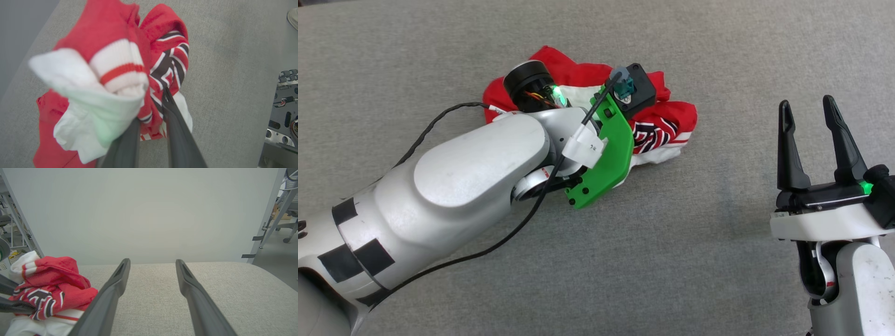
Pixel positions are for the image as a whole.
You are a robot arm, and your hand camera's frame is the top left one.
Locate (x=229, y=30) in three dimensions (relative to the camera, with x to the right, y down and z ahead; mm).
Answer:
(155, -95, 215)

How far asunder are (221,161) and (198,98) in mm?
107

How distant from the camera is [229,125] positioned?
0.184 metres

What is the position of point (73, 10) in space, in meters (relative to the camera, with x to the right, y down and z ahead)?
(-0.154, -0.142, 0.223)

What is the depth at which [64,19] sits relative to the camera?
0.219 m

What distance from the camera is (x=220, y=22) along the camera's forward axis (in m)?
0.215

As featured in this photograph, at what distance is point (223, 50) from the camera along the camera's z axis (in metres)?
0.205

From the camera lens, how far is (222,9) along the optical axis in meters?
0.222

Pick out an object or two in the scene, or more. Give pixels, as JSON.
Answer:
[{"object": "garment", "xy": [111, 35]}]

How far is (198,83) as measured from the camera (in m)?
0.189

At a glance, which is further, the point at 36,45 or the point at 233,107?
the point at 36,45

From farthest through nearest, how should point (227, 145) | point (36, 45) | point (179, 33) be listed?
1. point (36, 45)
2. point (227, 145)
3. point (179, 33)

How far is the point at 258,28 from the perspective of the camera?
0.227 metres

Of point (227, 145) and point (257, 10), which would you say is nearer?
point (227, 145)

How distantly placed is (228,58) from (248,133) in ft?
0.443

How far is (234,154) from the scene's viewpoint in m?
0.179

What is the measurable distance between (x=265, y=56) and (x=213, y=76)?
0.132 metres

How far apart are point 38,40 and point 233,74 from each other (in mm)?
376
